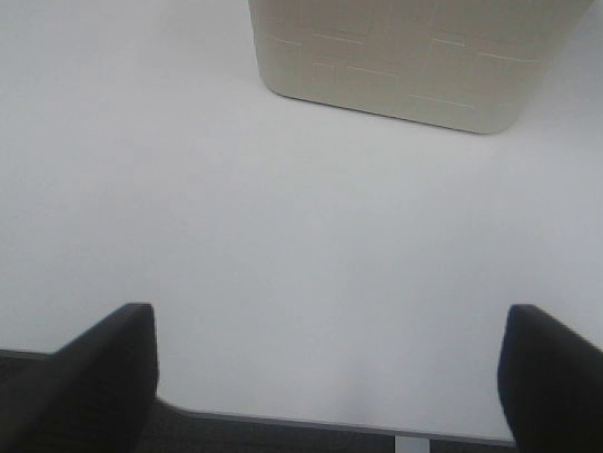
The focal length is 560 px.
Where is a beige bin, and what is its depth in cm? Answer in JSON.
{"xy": [428, 29], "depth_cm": 30.7}
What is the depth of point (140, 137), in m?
0.365
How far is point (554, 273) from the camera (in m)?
0.329
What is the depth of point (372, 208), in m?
0.346
